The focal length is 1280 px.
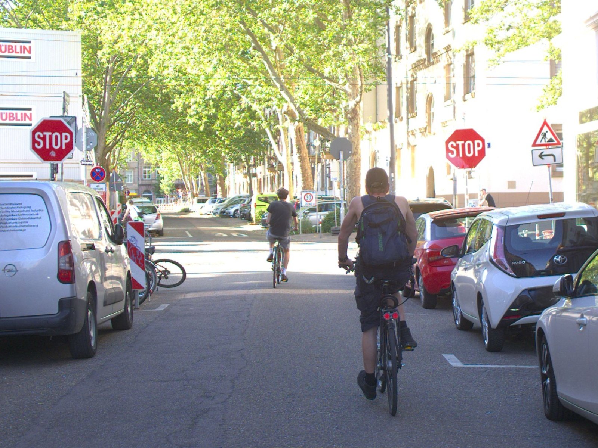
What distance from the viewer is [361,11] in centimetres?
4875

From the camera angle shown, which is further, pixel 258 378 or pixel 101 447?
pixel 258 378

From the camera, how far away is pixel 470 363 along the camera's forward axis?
12.4m

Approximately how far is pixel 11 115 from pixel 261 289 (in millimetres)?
33641

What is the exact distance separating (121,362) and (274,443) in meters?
4.77

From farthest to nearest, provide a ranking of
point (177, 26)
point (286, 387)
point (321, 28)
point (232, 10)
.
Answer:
1. point (177, 26)
2. point (321, 28)
3. point (232, 10)
4. point (286, 387)

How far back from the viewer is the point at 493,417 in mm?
9262

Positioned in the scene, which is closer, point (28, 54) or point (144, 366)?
point (144, 366)

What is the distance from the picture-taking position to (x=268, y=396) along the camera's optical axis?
399 inches

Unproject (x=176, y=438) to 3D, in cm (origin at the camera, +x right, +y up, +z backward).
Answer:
(-79, -138, -829)

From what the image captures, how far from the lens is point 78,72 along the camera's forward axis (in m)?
55.0

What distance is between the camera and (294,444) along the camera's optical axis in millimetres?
8223

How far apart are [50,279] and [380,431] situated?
4702 millimetres

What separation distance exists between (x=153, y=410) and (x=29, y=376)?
2.81 metres

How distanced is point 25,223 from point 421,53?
5152 cm

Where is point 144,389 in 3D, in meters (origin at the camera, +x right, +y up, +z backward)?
(-1.26, -1.34, -10.48)

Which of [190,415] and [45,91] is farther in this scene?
[45,91]

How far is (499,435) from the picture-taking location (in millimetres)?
8579

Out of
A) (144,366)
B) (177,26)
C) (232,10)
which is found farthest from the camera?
(177,26)

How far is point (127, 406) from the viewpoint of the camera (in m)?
9.62

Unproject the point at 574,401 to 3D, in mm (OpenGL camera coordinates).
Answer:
(1839, -1182, -8533)

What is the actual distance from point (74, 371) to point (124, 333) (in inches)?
137

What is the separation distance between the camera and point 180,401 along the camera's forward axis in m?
9.73
